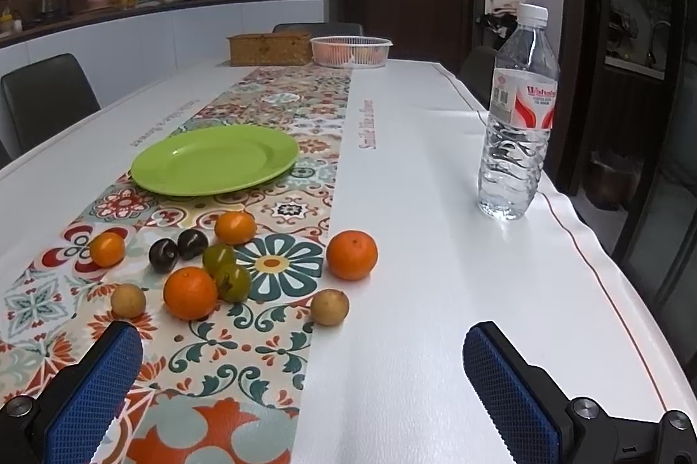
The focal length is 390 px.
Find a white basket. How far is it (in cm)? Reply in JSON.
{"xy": [330, 51], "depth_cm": 111.5}
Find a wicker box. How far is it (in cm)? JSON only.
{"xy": [250, 49], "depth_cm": 117.2}
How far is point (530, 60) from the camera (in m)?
0.299
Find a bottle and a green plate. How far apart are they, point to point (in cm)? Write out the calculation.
Bottle: pixel (525, 80), depth ≈ 30.3 cm
Green plate: pixel (228, 157), depth ≈ 51.8 cm
Difference across the image ≈ 30.7 cm
Depth difference = 51.8 − 30.3 = 21.5 cm
Total distance = √(difference across the image² + depth difference²) = √(30.7² + 21.5²) = 37.5 cm
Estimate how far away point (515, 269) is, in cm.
30.9
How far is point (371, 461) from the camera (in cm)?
17.6
